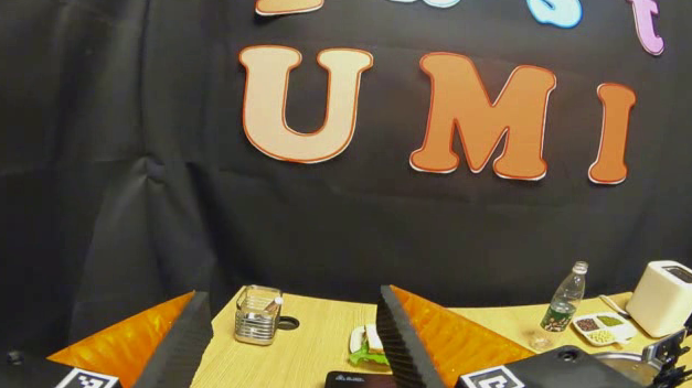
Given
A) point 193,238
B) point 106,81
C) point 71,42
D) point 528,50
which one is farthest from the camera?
point 193,238

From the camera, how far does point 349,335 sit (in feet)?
2.125

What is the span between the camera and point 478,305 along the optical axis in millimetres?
844

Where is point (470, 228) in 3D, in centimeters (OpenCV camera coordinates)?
(29.6, 10.0, 80.2)

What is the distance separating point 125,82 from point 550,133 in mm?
1002

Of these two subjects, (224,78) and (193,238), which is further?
(193,238)

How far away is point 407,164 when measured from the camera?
777 mm

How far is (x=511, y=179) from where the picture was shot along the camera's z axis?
0.776m

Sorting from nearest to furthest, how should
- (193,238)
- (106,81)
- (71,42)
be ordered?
(71,42)
(106,81)
(193,238)

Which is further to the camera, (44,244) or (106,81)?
(106,81)

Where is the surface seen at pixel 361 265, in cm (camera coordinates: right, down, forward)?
(4.0, 19.4, 82.9)

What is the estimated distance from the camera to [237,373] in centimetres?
47.7

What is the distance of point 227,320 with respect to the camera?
63.1 cm

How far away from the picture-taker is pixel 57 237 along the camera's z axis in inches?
19.42

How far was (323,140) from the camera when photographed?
0.776 meters

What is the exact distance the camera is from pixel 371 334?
604 mm

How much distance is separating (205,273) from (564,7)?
1.271 m

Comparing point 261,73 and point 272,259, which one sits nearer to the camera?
point 261,73

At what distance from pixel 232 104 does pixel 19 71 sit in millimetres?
497

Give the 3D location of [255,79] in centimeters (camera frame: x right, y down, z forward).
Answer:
(-20.7, -29.9, 75.7)

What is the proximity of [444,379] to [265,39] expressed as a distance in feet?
2.711

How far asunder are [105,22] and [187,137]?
0.377 m

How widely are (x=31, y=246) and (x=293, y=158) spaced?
0.593 metres
